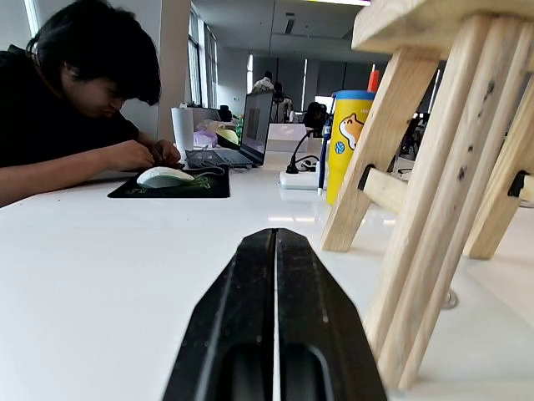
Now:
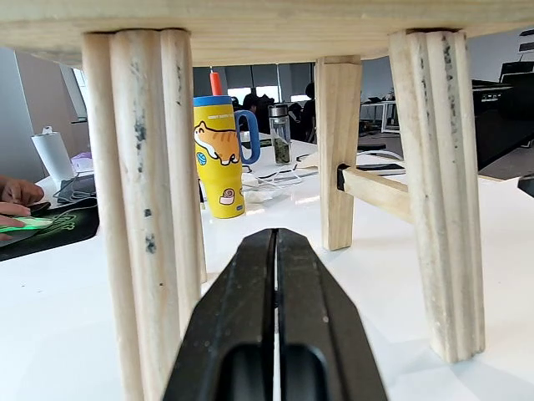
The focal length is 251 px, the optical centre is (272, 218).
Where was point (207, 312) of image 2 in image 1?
on the gripper
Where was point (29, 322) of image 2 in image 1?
[207, 243]
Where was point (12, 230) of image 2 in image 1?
[167, 175]
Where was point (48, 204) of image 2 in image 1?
[183, 165]
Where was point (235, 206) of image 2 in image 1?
hidden
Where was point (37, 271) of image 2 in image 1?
[196, 211]
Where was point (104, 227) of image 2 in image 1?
[425, 158]
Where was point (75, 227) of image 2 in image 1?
[210, 187]
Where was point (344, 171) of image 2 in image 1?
[528, 176]
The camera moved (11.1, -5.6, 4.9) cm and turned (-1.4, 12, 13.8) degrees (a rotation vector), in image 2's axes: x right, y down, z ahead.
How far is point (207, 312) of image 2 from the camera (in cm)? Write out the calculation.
Match in image 1: it moves with the camera, so can't triangulate
Depth by eye: about 6.2 cm
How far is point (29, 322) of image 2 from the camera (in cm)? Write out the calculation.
Match in image 1: (207, 243)
Lens distortion: small
With the camera's turn undone = (207, 243) rotated by (1.4, -12, -13.8) degrees = (156, 261)
Parallax in x = 156 - 29 = 127 px
Pixels from centre = 156 - 272 = -116 px
Depth = (focal length * move right - pixels from centre * move ahead) / parallax = (251 * 11.1 - (-116) * 4.9) / 127 = (2786.1 - (-568.4)) / 127 = 3354.5 / 127 = 26.4 cm
